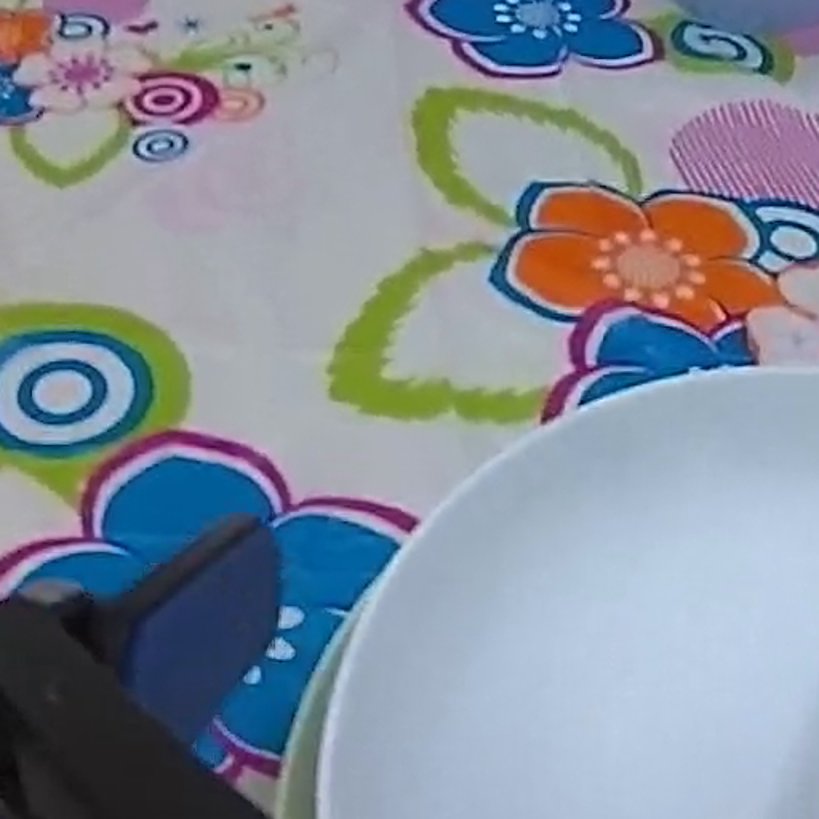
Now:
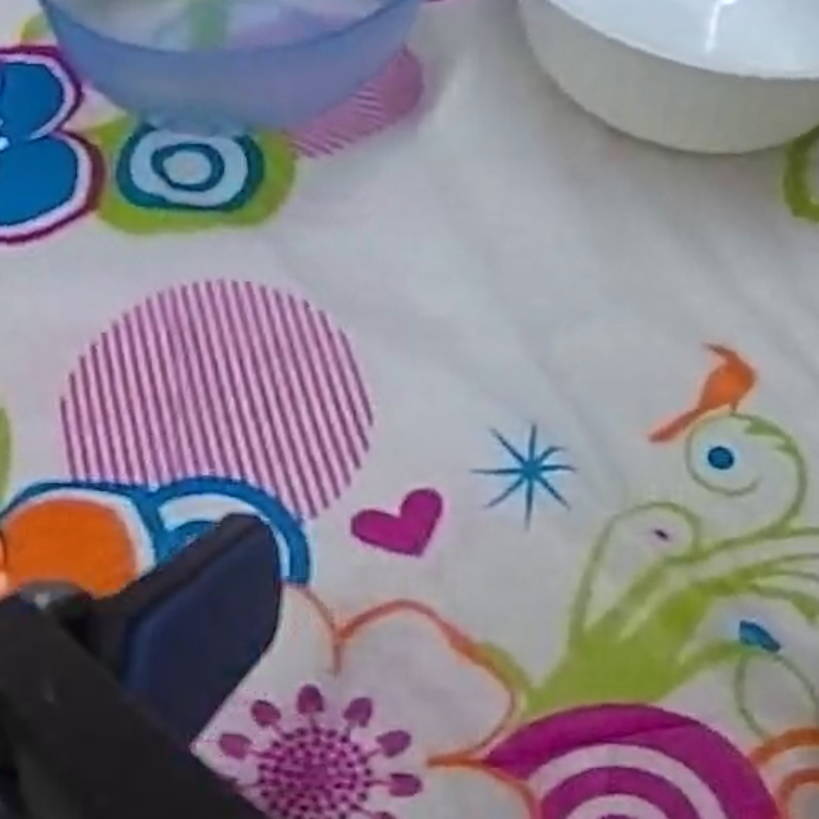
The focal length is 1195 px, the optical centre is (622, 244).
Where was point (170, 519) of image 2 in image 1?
[764, 217]
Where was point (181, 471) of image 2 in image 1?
[766, 194]
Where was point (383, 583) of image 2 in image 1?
out of view
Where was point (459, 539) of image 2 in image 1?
out of view
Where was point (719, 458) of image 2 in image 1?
out of view
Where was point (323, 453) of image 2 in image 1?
out of view
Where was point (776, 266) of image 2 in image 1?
out of view
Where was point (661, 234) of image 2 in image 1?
out of view
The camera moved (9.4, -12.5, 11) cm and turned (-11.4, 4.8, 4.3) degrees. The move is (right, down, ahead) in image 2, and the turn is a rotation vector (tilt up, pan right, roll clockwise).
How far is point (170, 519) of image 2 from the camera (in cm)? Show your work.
Same point in image 1: (764, 217)
Lens distortion: too large to triangulate
Depth ≈ 20.8 cm
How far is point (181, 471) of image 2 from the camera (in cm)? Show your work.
Same point in image 1: (766, 194)
Lens distortion: too large to triangulate
Depth ≈ 21.5 cm
